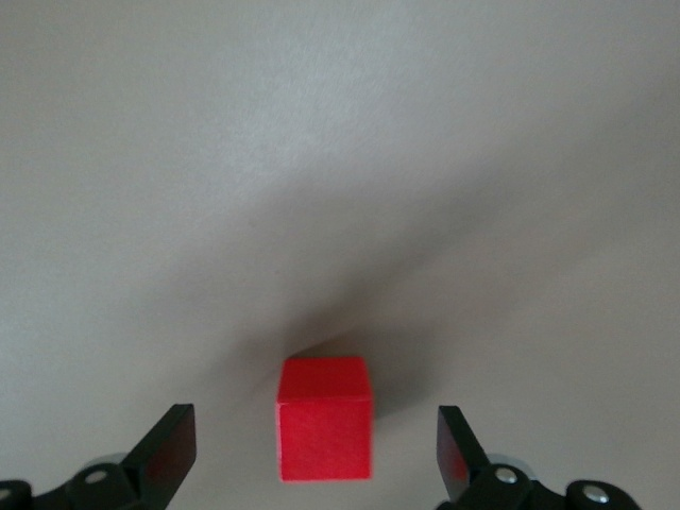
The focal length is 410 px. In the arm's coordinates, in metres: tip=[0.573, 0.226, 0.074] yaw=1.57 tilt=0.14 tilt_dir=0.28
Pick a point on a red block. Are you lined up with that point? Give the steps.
Red block: at (324, 401)
Going straight down, the gripper lands at: (320, 335)
Error right in the picture: about 0.002 m
Error up in the picture: about -0.014 m
Picture right, in the arm's axes = (cos(yaw), sin(yaw)) = (cos(1.57), sin(1.57)) = (0.001, 1.000)
Picture up, in the arm's axes = (-sin(yaw), cos(yaw)) = (-1.000, 0.001)
Move = error right * picture right + error up * picture up = 0.002 * (0.001, 1.000) + (-0.014) * (-1.000, 0.001) = (0.014, 0.002) m
New position = tip + move = (0.573, 0.226) + (0.014, 0.002) = (0.587, 0.228) m
Length of the move = sqrt(0.014^2 + 0.002^2) = 0.014 m
Lined up (within 0.02 m)? 0.014 < 0.02, so yes
